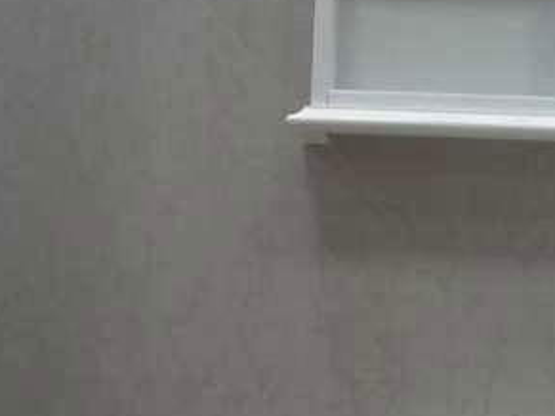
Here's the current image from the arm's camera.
**Question:** distance from camera to the spot at (x=94, y=130)? Tell me briefly.
**Answer:** 0.897 meters, roughly.

**Question:** Depth to the spot at (x=88, y=140), please. Answer in a sentence.
**Answer:** I'd estimate 0.898 meters.

**Question:** In the actual world, the spot at (x=88, y=140) is how far from the spot at (x=399, y=281)? Tell me briefly.
**Answer:** roughly 0.391 meters

**Question:** Distance of the spot at (x=94, y=130) relative to the spot at (x=142, y=228)? Tell me briefly.
**Answer:** Just about 0.124 meters.

